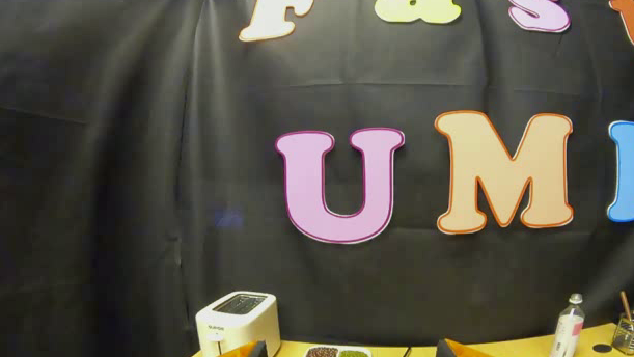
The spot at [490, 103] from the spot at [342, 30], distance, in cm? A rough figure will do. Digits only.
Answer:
42
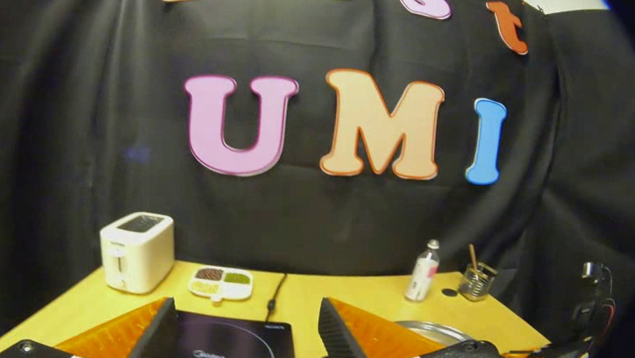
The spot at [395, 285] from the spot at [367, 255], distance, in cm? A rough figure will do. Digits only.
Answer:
14
